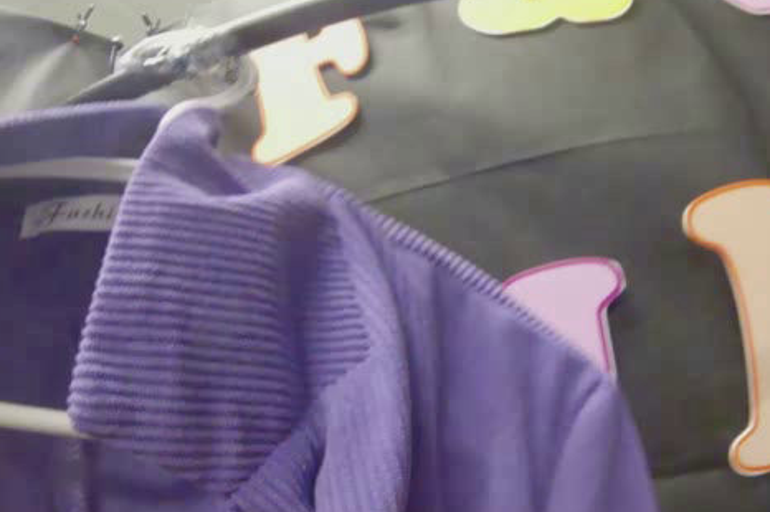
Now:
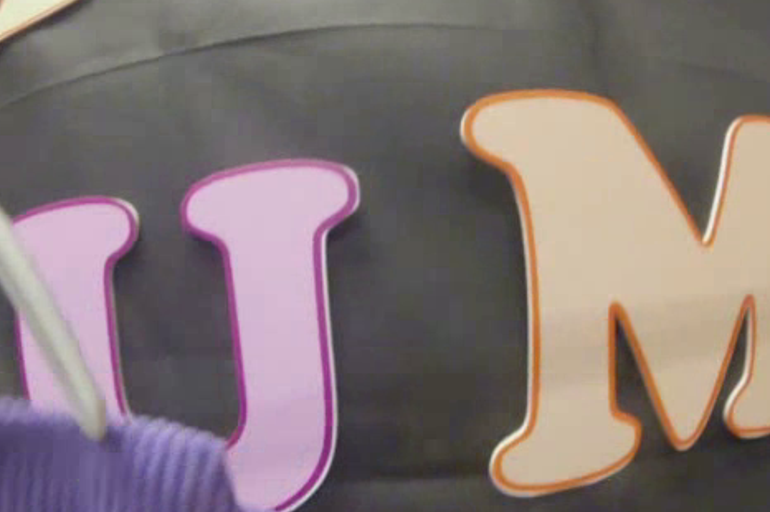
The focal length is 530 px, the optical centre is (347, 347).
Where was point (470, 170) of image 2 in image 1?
[691, 250]
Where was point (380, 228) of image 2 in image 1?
[638, 300]
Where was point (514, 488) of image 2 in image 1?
[748, 469]
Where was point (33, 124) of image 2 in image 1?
hidden
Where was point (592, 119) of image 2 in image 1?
[767, 199]
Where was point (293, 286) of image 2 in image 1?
[591, 347]
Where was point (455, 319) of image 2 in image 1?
[700, 358]
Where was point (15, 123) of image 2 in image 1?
hidden
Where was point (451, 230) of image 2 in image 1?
[689, 296]
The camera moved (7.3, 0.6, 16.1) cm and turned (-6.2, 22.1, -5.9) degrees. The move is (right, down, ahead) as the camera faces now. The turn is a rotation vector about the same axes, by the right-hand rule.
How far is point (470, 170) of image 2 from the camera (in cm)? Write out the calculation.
In image 1: (691, 250)
Lens distortion: too large to triangulate
Depth by eye ≈ 31.9 cm
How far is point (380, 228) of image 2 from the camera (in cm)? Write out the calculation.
In image 1: (638, 300)
Lens distortion: too large to triangulate
Depth by eye ≈ 32.8 cm
